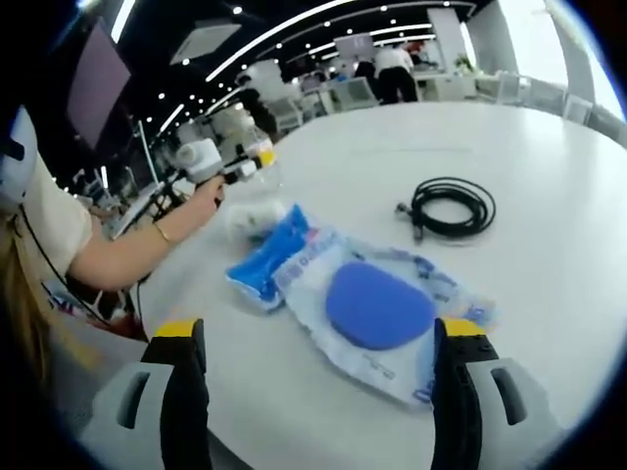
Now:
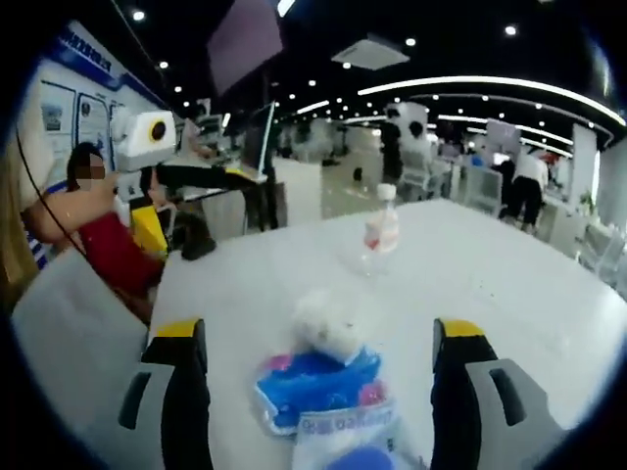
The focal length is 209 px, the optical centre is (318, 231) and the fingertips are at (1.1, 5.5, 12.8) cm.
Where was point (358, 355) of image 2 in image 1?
[284, 217]
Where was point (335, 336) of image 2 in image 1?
[259, 217]
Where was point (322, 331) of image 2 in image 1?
[249, 219]
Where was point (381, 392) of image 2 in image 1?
[318, 229]
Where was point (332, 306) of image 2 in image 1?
[248, 204]
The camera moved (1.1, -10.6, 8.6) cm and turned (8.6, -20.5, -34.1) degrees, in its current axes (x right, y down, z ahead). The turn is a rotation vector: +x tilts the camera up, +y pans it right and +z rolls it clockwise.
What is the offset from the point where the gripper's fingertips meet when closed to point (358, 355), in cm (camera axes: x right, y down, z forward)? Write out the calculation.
Same point in image 1: (284, 217)
Lens distortion: too large to triangulate
Estimated depth ≈ 19.1 cm
Right of the camera ≈ 4.3 cm
Down from the camera ≈ 13.3 cm
Offset = (right, down, depth) − fingertips = (4.3, 13.3, 19.1) − (1.1, 5.5, 12.8) = (3.2, 7.8, 6.3) cm
Between the fingers? no
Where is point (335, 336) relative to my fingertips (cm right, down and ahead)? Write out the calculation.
Same point in image 1: (259, 217)
Lens distortion: too large to triangulate
Estimated depth ≈ 20.3 cm
Right of the camera ≈ 1.8 cm
Down from the camera ≈ 11.4 cm
Offset = (right, down, depth) − fingertips = (1.8, 11.4, 20.3) − (1.1, 5.5, 12.8) = (0.7, 5.9, 7.5) cm
Between the fingers? no
